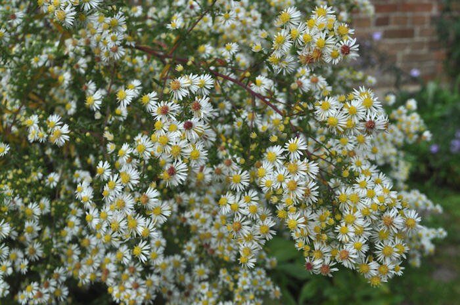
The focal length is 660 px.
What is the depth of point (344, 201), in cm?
203.8
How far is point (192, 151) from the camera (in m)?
2.010
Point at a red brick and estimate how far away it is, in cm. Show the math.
Pixel: (416, 7)
Edges: (399, 7), (432, 7)
Apparent size = 432 - 399 = 33 px
True size: about 20.5 cm
Distance = focal length * true size / apparent size = 660 * 20.5 / 33 = 410.0 cm
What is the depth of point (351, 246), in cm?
198.8
